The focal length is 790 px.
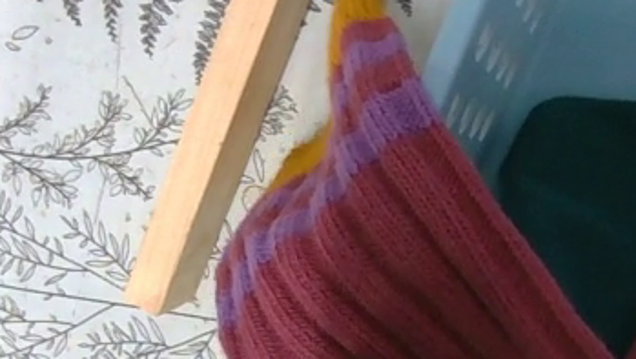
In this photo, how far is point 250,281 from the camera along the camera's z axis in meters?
0.161

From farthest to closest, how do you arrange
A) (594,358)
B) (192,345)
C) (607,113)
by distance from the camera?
(192,345), (607,113), (594,358)

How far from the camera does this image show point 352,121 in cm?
14.5

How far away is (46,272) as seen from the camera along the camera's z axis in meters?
0.266

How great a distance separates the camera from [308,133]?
0.242 meters

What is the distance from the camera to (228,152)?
22.9 cm

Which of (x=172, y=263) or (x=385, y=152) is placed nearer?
(x=385, y=152)

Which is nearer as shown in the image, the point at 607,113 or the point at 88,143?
the point at 607,113

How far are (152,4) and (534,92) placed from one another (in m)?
0.119

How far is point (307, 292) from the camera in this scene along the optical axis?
149mm

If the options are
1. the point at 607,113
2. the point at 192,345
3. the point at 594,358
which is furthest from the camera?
the point at 192,345

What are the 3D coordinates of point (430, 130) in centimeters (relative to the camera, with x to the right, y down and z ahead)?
(2.0, -0.8, 13.8)

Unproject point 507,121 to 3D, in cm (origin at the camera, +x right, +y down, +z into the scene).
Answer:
(5.2, -1.6, 21.3)

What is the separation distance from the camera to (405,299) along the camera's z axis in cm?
14.2

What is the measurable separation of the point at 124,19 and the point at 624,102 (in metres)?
0.151

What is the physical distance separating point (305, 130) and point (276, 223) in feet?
0.271

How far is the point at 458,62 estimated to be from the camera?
14.7cm

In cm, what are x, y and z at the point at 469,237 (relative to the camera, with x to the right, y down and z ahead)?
(2.7, 1.0, 13.7)

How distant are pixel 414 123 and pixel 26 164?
16.9cm

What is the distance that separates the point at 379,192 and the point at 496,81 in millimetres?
61

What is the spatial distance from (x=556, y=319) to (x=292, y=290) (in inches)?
1.97

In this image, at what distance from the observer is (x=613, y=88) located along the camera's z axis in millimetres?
213
